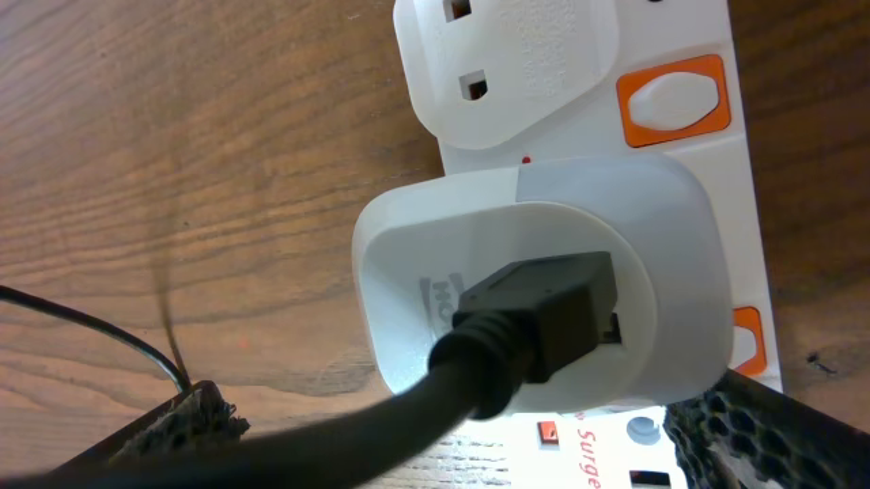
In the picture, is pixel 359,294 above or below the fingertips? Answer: above
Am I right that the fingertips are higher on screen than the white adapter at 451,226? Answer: no
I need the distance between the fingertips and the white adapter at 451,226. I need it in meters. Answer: 0.04 meters
